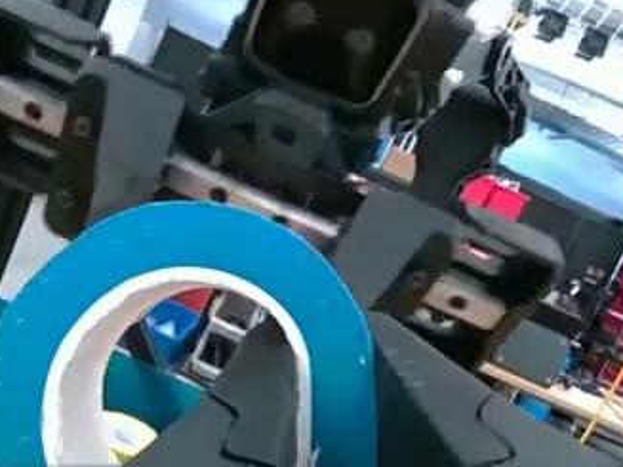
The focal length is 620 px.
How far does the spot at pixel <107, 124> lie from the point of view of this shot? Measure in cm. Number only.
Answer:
15.7
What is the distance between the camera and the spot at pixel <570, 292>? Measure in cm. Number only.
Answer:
458.2
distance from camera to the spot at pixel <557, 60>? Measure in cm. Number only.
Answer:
429.6
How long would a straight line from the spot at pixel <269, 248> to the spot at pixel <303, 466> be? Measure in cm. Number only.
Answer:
3.3
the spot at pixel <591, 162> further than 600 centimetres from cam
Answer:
No
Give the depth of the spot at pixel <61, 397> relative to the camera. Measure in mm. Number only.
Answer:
96
